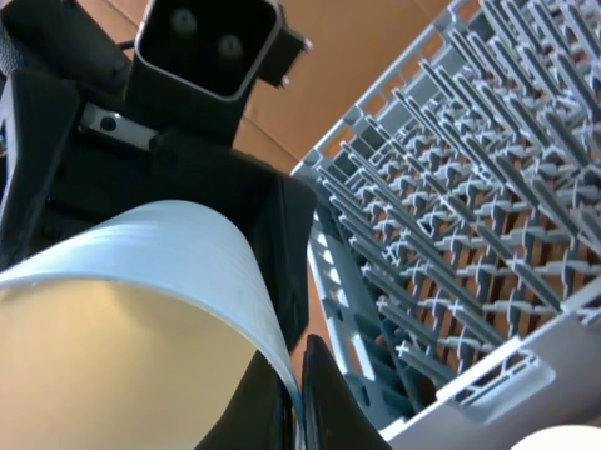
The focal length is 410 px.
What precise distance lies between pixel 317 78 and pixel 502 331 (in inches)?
24.53

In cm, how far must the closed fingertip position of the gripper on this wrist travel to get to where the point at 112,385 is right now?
5.9

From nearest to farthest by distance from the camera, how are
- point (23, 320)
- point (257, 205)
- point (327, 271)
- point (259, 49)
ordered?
point (23, 320), point (259, 49), point (257, 205), point (327, 271)

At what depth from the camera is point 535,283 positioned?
30.2 centimetres

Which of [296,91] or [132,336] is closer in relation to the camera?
[132,336]

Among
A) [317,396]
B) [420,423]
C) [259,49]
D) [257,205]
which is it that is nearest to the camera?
[317,396]

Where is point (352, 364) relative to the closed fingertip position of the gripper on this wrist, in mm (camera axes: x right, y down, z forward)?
(50, 91, 272)

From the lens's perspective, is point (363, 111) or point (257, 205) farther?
point (363, 111)

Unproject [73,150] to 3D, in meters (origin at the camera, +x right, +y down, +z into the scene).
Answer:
(-0.088, -0.029, 0.153)

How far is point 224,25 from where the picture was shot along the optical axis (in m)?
0.15

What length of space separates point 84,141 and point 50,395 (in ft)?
0.30

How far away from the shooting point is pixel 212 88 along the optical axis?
0.516 ft

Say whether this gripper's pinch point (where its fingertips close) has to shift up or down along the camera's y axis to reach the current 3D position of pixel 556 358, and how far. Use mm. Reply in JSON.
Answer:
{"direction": "down", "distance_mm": 48}

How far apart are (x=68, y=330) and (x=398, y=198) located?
19.90 inches

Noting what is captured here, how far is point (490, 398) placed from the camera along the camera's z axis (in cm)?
27.9

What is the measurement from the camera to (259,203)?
0.575 feet

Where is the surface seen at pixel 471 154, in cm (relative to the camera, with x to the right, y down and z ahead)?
(20.4, -8.5, 49.1)

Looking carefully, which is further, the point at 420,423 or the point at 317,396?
the point at 420,423

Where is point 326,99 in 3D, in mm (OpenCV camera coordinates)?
(53, -261, 844)

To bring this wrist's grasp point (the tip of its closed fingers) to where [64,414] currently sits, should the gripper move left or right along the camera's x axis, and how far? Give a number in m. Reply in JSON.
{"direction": "left", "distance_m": 0.060}

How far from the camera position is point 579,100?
0.41 m

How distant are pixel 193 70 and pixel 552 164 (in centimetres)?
38.1

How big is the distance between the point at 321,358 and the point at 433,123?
55.9 centimetres

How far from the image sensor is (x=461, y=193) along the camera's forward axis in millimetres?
486

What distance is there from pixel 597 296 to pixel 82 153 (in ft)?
0.90

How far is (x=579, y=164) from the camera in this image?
1.252 ft

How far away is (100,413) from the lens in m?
0.11
